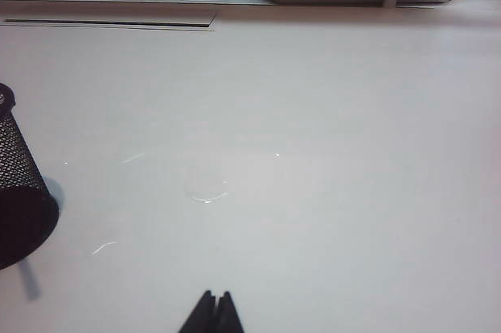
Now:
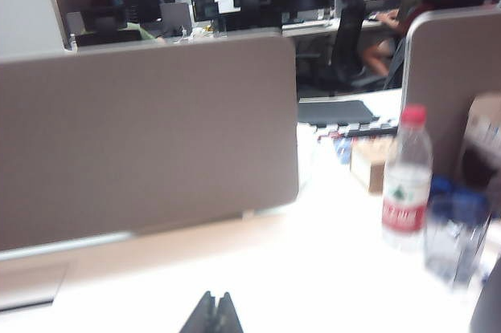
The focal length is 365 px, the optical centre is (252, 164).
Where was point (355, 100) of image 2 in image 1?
out of view
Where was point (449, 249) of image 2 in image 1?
out of view
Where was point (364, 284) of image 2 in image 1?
out of view
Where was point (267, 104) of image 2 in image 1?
out of view
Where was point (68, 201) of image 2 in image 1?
out of view
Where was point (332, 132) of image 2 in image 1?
out of view
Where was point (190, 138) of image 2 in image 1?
out of view
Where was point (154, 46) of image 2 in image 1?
out of view
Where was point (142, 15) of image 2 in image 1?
out of view
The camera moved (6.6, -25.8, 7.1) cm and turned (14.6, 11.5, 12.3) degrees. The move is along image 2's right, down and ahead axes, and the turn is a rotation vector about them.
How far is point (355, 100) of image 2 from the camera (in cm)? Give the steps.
In image 1: out of view, so can't triangulate
Depth by eye: about 141.1 cm
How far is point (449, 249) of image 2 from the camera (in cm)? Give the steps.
In image 1: out of view, so can't triangulate
Depth by eye: about 52.7 cm
